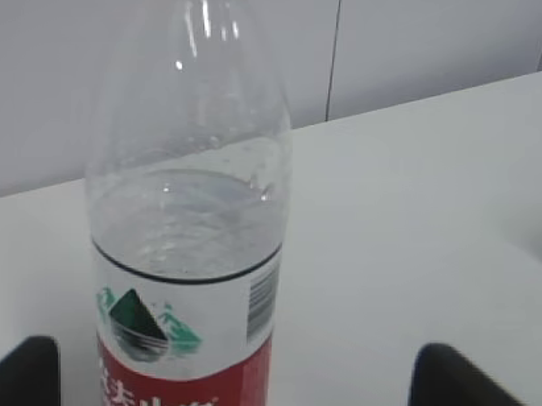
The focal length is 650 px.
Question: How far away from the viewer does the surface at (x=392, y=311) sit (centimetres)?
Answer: 37.0 centimetres.

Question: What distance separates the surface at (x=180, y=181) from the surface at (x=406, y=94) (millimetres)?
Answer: 540 millimetres.

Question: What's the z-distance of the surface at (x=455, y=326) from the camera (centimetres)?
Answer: 36.2 centimetres.

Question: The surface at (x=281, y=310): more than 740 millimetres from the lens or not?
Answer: No.

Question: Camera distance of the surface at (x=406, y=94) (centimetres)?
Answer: 68.2 centimetres.

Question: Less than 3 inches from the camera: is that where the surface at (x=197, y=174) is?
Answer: No.

